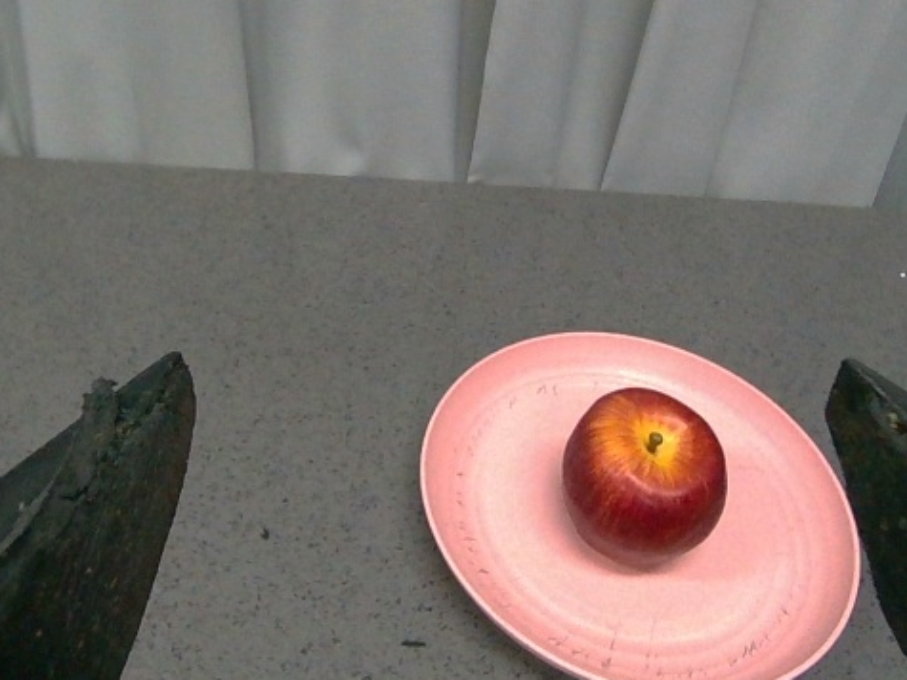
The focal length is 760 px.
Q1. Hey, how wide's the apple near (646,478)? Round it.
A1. Approx. 8 centimetres

